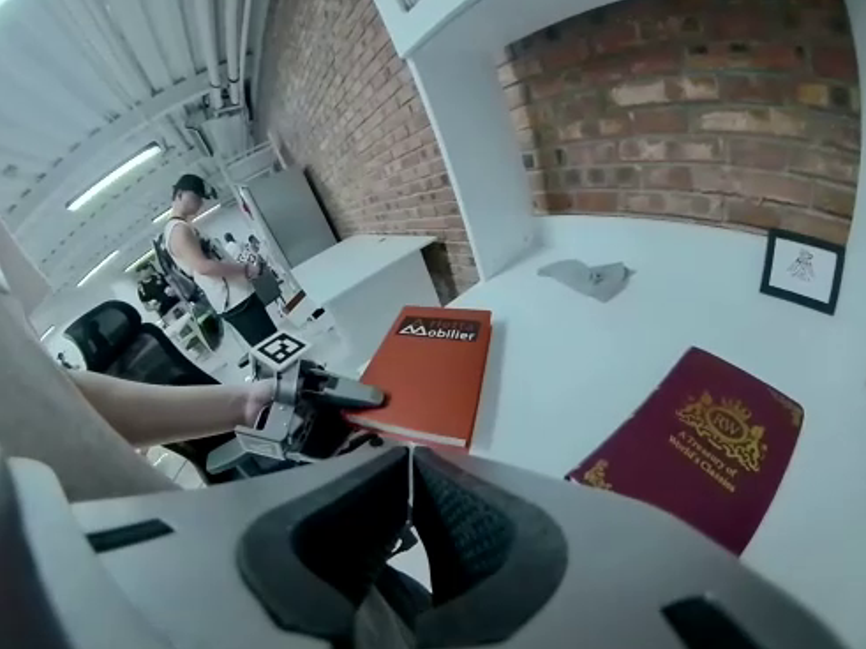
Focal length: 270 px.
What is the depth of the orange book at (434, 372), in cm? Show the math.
Real span ≈ 16.9 cm
Edges: (371, 360), (481, 382)
Span in pixels = √((481 − 371)² + (382 − 360)²) = 112 px
Depth = focal length × real span / span in pixels = 270 × 16.9 / 112 = 40.7 cm
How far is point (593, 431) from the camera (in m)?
0.258
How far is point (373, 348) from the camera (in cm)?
119.8
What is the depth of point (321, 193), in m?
2.189
